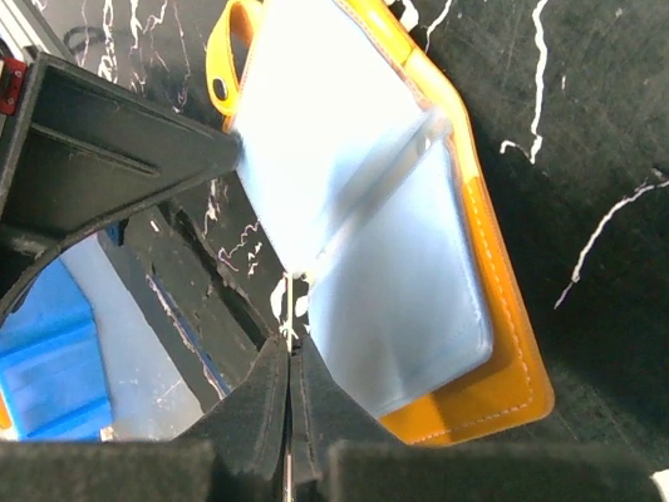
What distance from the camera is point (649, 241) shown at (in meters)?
0.12

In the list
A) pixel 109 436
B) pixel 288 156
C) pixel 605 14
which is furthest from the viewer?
pixel 109 436

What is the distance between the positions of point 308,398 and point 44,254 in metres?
0.13

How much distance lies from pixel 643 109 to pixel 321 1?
9.3 cm

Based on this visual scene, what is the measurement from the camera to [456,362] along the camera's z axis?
0.14 meters

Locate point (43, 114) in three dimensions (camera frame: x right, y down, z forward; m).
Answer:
(-0.102, -0.047, 0.184)

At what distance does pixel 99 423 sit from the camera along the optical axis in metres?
0.68

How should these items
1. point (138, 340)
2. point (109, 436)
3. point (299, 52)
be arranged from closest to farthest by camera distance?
1. point (299, 52)
2. point (138, 340)
3. point (109, 436)

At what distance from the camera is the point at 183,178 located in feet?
0.70

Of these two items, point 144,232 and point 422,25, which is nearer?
point 422,25

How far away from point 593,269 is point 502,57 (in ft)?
0.19

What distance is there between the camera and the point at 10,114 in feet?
0.62

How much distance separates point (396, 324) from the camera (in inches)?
6.40

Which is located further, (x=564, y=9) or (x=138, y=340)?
(x=138, y=340)

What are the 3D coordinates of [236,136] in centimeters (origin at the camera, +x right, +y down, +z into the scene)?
(-4.0, -4.6, 22.0)

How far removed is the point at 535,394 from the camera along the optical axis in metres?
0.13

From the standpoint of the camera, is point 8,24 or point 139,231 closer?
point 139,231

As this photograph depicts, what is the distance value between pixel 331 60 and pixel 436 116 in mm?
42

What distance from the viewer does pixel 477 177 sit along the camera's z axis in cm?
13.7

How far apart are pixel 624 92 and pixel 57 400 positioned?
0.66m

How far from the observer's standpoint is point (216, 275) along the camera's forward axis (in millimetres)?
326

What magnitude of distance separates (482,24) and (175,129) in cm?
12.0

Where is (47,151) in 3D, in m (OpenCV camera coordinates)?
(-0.102, -0.035, 0.187)
